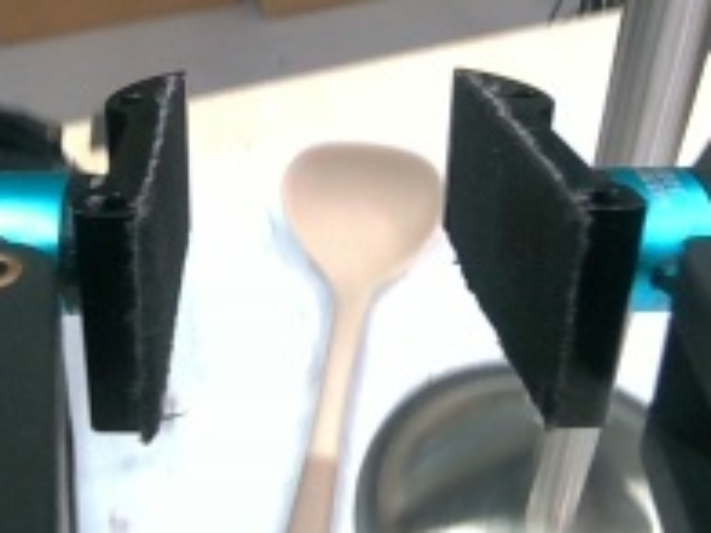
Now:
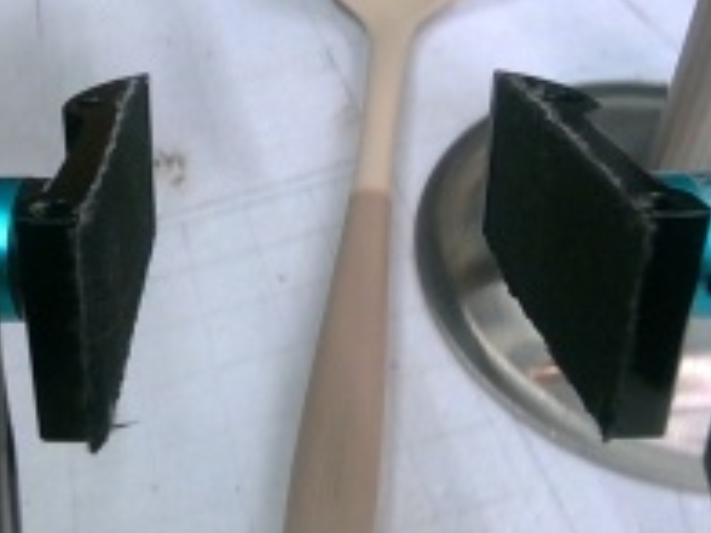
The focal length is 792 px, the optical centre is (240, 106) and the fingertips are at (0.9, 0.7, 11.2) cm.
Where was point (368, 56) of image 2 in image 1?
[332, 318]
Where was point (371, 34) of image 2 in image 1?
[337, 297]
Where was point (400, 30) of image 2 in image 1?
[361, 295]
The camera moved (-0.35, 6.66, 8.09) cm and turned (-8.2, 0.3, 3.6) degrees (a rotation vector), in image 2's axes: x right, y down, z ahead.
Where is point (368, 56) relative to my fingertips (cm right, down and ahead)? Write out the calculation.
In image 1: (332, 318)
Lens distortion: small
With the camera's turn undone = (332, 318) rotated by (8.2, -0.3, -3.6) degrees = (335, 194)
Shift in y = 194 - 56 = 138 px
Pixels from centre = 194 - 106 = 88 px
Depth = (focal length · move down - pixels from centre · move ahead) / shift = (792 · 6.66 - 88 · 8.09) / 138 = (5274.72 - 711.92) / 138 = 4562.8 / 138 = 33.1 cm
Right of the camera = (x - centre x) · depth / focal length = (368 - 240) · 33.1 / 792 = 5.3 cm
Down from the camera = (y - centre y) · depth / focal length = (56 - 106) · 33.1 / 792 = -2.1 cm
Offset = (right, down, depth) - fingertips = (5.3, -2.1, 33.1) - (0.9, 0.7, 11.2) = (4.4, -2.8, 21.9) cm
Between the fingers? no
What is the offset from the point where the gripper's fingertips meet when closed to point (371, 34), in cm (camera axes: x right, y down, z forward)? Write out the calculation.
In image 1: (337, 297)
Lens distortion: small
With the camera's turn undone = (337, 297) rotated by (8.2, -0.3, -3.6) degrees = (339, 174)
Shift in y = 174 - 34 = 140 px
Pixels from centre = 174 - 106 = 68 px
Depth = (focal length · move down - pixels from centre · move ahead) / shift = (792 · 6.66 - 68 · 8.09) / 140 = (5274.72 - 550.12) / 140 = 4724.6 / 140 = 33.7 cm
Right of the camera = (x - centre x) · depth / focal length = (371 - 240) · 33.7 / 792 = 5.6 cm
Down from the camera = (y - centre y) · depth / focal length = (34 - 106) · 33.7 / 792 = -3.1 cm
Offset = (right, down, depth) - fingertips = (5.6, -3.1, 33.7) - (0.9, 0.7, 11.2) = (4.7, -3.8, 22.5) cm
Between the fingers? no
